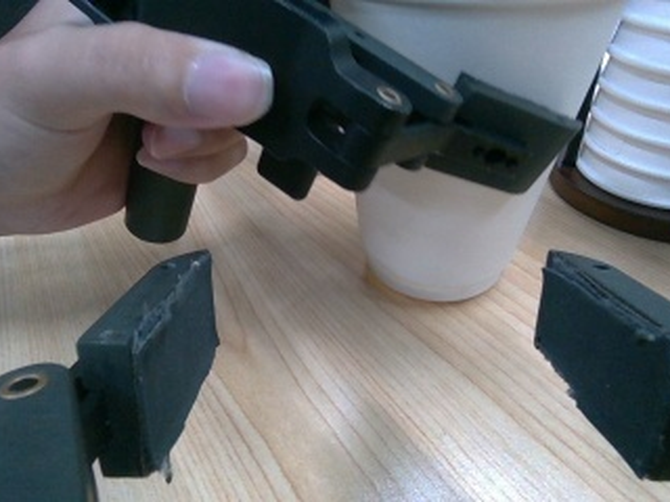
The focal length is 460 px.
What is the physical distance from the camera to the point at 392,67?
0.098 metres

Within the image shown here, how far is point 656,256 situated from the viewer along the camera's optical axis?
0.673 feet

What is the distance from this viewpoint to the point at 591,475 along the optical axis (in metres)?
0.128

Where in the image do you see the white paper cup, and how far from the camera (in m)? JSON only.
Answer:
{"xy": [449, 220], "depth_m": 0.150}

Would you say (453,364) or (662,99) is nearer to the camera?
(453,364)

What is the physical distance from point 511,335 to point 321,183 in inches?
5.51

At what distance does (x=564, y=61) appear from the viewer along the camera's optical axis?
11.1 centimetres

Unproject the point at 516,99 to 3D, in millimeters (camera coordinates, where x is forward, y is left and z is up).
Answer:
(110, -44, 37)

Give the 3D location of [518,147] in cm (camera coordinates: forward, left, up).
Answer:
(11.2, -4.5, 2.6)

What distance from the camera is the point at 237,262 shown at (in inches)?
8.20

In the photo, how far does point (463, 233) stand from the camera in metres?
0.154

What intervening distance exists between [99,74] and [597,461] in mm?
167

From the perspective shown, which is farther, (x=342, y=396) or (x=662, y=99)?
(x=662, y=99)

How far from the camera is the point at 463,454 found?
134mm

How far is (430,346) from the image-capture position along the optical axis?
0.167 meters

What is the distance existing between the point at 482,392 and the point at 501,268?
5.1cm

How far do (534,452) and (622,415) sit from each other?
0.234 feet

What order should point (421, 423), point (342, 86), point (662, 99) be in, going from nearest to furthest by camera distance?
point (342, 86) < point (421, 423) < point (662, 99)
